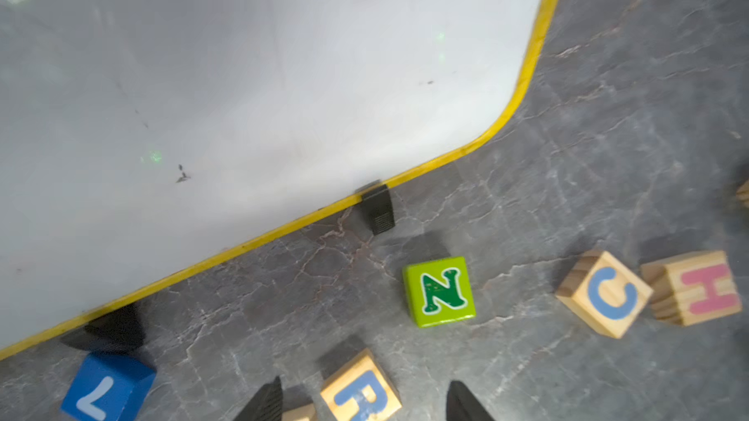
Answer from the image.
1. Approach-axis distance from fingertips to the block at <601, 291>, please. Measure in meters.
Close to 0.050 m.
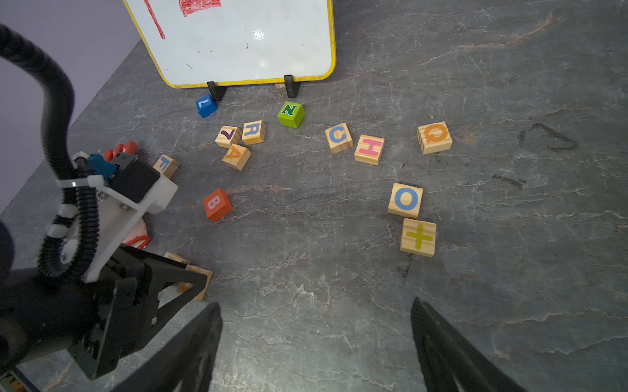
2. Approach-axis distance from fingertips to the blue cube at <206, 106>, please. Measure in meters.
Close to 0.338 m.
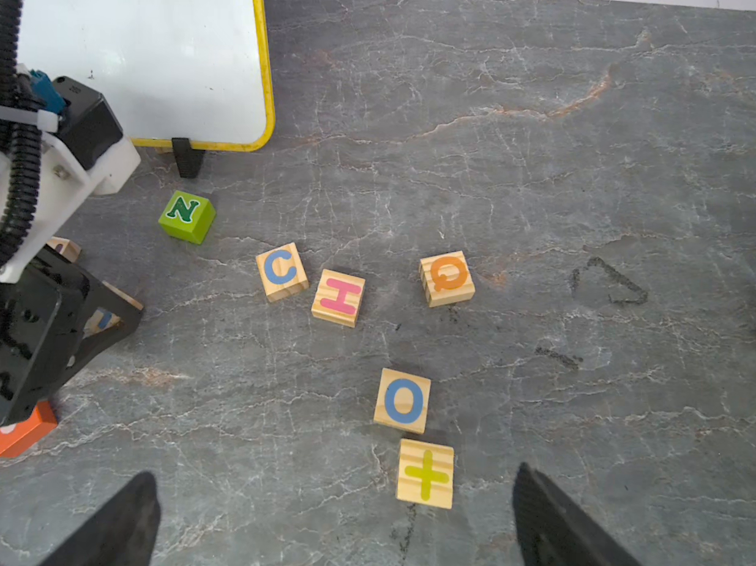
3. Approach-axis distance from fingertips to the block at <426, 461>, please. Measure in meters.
Close to 0.099 m.
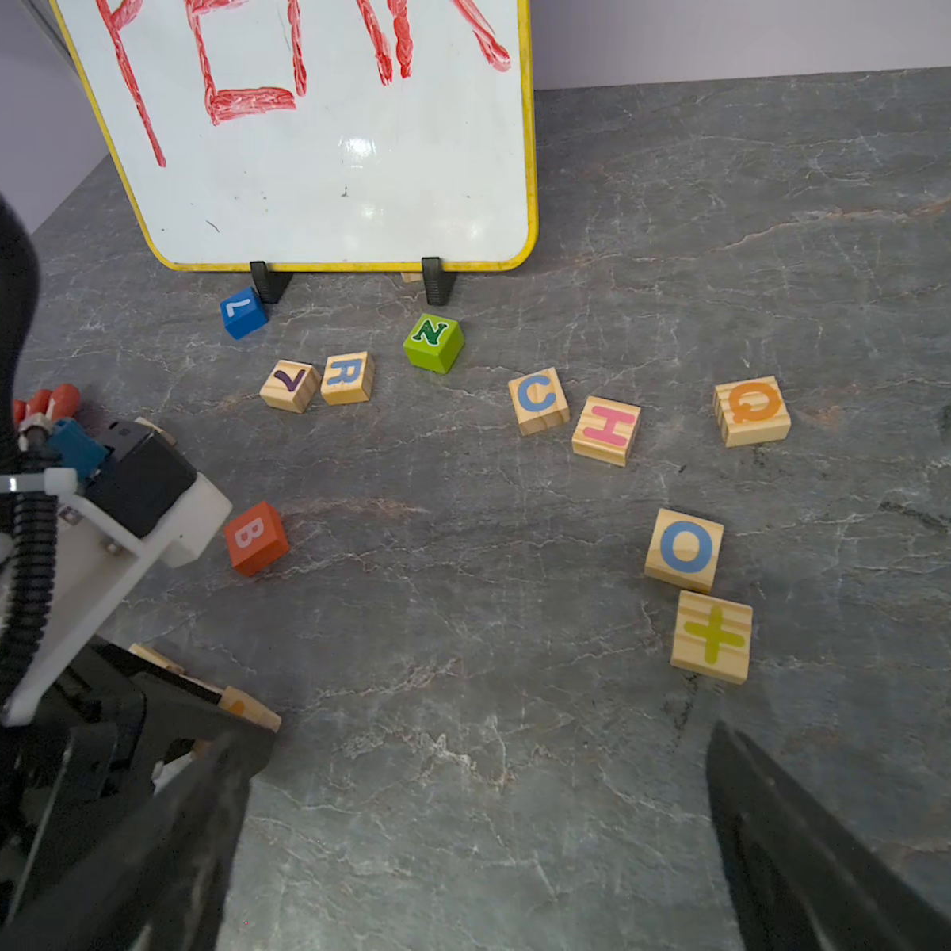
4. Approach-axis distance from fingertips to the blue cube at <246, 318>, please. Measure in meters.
Close to 0.354 m.
